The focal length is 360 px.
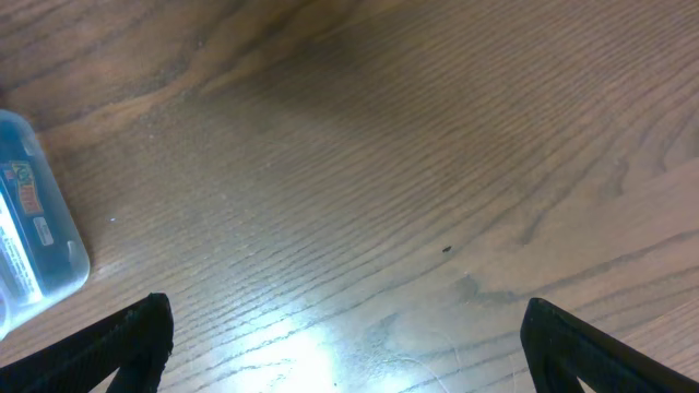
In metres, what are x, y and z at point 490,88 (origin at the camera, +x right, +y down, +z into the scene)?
(0.094, -0.069, 0.229)

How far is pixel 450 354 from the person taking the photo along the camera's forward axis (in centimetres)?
24.2

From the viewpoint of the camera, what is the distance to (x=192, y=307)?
22.4 centimetres

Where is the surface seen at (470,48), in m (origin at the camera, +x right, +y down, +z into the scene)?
(0.079, -0.094, 0.226)

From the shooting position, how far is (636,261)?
248mm

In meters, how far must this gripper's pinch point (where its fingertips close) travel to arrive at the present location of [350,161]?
0.142

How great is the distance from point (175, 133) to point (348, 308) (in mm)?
155

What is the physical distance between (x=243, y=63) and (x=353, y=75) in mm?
68

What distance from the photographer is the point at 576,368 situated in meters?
0.074

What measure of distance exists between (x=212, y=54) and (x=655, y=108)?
0.967 ft

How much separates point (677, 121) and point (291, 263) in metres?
0.281

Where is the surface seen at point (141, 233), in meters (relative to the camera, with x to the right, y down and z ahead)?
(-0.127, 0.024, 0.217)

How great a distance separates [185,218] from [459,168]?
6.97 inches

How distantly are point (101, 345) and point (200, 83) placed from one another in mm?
179

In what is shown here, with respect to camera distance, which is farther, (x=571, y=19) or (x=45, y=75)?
(x=571, y=19)

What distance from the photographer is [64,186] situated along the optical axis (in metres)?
0.211

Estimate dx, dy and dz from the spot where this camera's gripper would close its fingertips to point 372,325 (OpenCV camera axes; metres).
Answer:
(0.018, 0.052, 0.141)

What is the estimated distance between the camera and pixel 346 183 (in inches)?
8.90

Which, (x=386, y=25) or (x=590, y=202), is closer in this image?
(x=386, y=25)

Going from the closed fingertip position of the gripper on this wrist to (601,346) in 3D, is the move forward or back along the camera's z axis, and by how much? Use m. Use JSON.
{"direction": "back", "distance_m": 0.026}

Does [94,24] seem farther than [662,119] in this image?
No

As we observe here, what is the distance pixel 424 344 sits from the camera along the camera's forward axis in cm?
24.0

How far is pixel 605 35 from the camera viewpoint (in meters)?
0.233

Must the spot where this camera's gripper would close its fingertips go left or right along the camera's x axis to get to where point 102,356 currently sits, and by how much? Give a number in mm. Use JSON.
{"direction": "left", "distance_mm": 48}

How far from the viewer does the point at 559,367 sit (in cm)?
8.2
